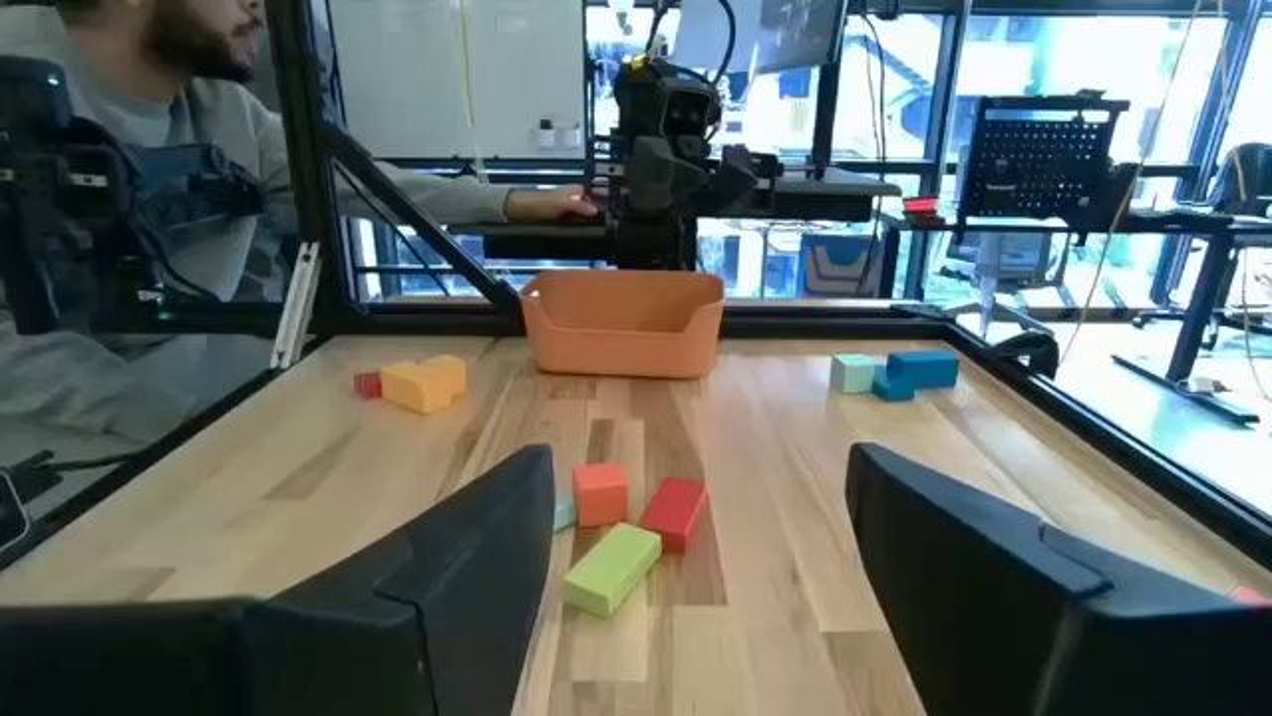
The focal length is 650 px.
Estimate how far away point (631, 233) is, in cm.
70.9
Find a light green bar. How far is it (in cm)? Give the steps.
Pixel: (611, 567)
Edges: (578, 608), (642, 529)
Size in pixels = √((642 − 578)² + (608 − 529)²) = 102 px
True size ≈ 5.9 cm
Distance = focal length × true size / size in pixels = 650 × 5.9 / 102 = 37.6 cm
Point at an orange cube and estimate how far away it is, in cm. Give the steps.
Pixel: (599, 478)
Edges: (598, 463), (603, 523)
Size in pixels = √((603 − 598)² + (523 − 463)²) = 60 px
True size ≈ 3.7 cm
Distance = focal length × true size / size in pixels = 650 × 3.7 / 60 = 40.1 cm
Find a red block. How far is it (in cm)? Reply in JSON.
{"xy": [678, 506], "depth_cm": 40.4}
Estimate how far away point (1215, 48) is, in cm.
312.9
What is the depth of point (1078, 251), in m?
3.543
